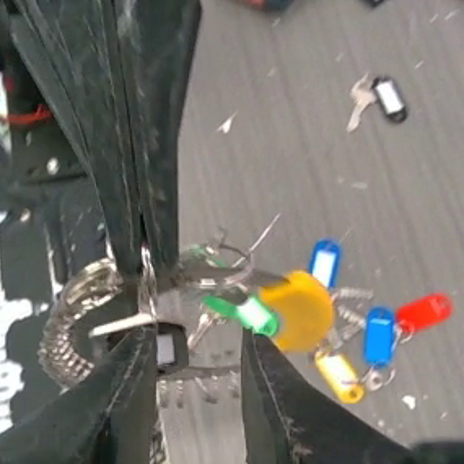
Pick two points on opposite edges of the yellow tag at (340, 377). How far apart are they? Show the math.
True size ≈ 4.3 cm
Endpoints: (325, 354), (357, 401)
Size in pixels = sqrt((357 - 325)^2 + (401 - 354)^2) = 57 px
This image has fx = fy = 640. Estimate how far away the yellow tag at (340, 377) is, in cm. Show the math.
Depth = focal length * true size / size in pixels = 640 * 4.3 / 57 = 48.3 cm
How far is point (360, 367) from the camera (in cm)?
49.6
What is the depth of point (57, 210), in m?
0.544
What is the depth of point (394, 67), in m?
0.583
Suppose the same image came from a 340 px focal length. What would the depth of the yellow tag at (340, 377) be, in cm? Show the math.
Depth = focal length * true size / size in pixels = 340 * 4.3 / 57 = 25.6 cm
